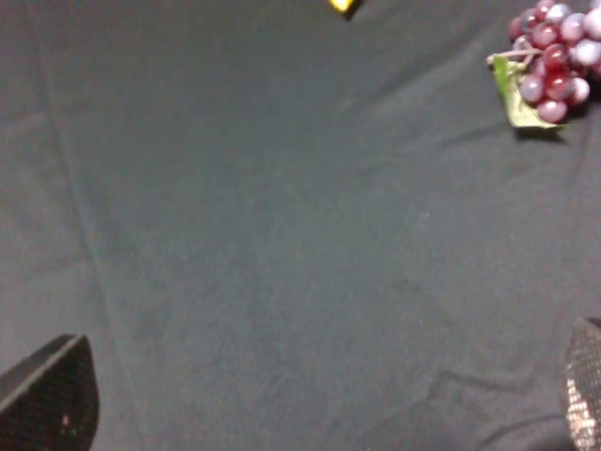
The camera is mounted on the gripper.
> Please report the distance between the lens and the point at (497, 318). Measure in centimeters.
36 centimetres or so.
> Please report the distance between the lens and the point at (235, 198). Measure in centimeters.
39 centimetres or so.
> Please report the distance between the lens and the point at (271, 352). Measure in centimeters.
35 centimetres or so.
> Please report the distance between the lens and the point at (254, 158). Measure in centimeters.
40 centimetres or so.
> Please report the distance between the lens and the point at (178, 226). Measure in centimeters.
38 centimetres or so.
